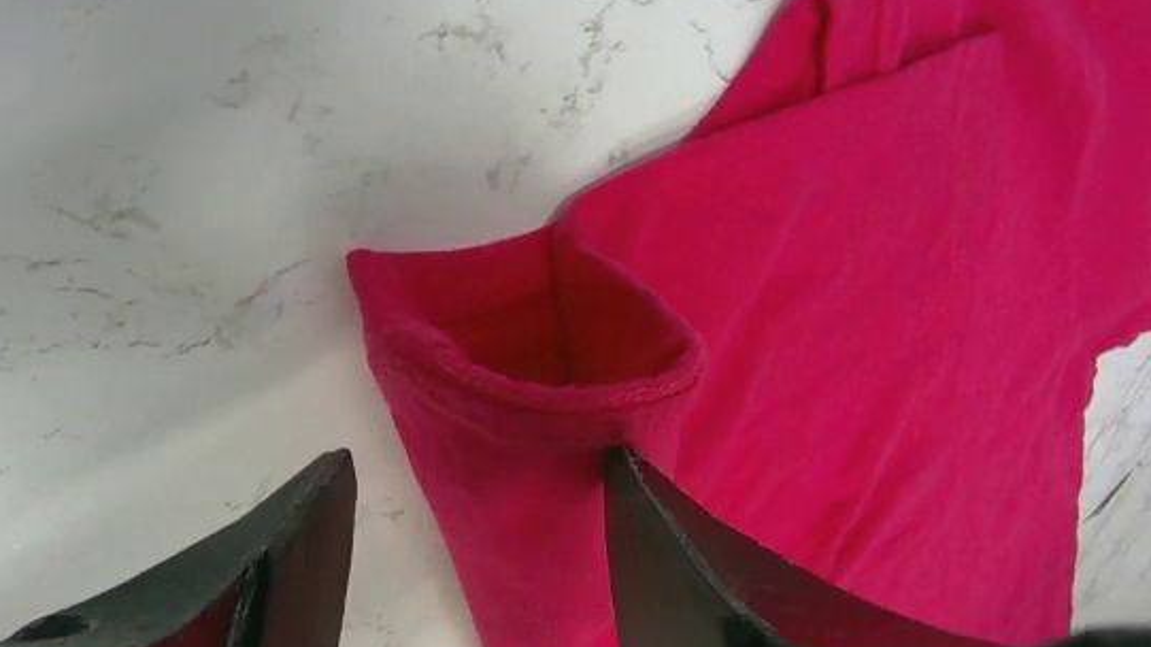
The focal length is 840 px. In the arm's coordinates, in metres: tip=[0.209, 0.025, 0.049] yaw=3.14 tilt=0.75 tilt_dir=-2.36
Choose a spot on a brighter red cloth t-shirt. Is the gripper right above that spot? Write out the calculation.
Brighter red cloth t-shirt: at (843, 309)
Going straight down, the gripper lands at: (441, 446)
Error right in the image ≈ 0.159 m
Error up in the image ≈ -0.008 m (measured in the arm's xy plane; from this camera angle, the point appears above the landing spot)
Image right, in the arm's axes = (cos(yaw), sin(yaw)) = (cos(3.14), sin(3.14)) = (-1.000, 0.002)
Image up, in the arm's axes = (-sin(yaw), cos(yaw)) = (-0.002, -1.000)
Move = error right × image right + error up × image up = 0.159 × (-1.000, 0.002) + (-0.008) × (-0.002, -1.000) = (-0.159, 0.008) m
Goal = tip + move = (0.209, 0.025) + (-0.159, 0.008) = (0.050, 0.033) m
Length of the move = √((-0.159)² + 0.008²) = 0.159 m
Lined up (within 0.02 m)? 0.159 ≥ 0.02, so no
